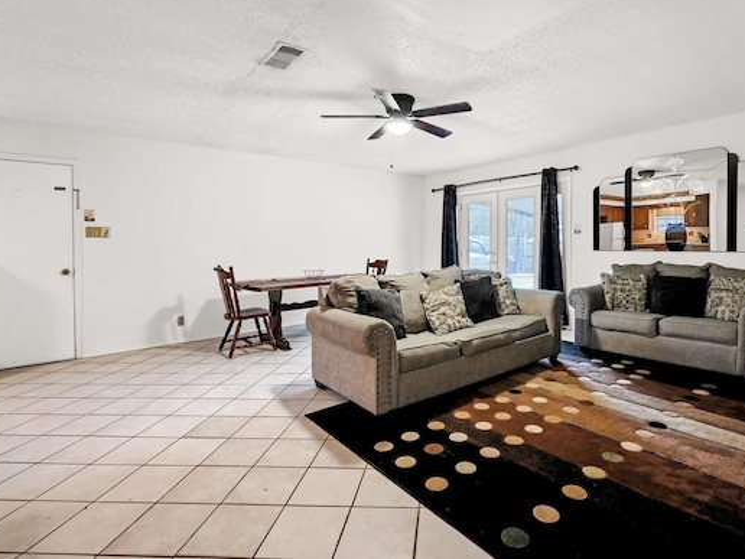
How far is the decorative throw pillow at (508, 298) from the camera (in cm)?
399.0
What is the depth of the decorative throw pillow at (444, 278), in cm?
386.3
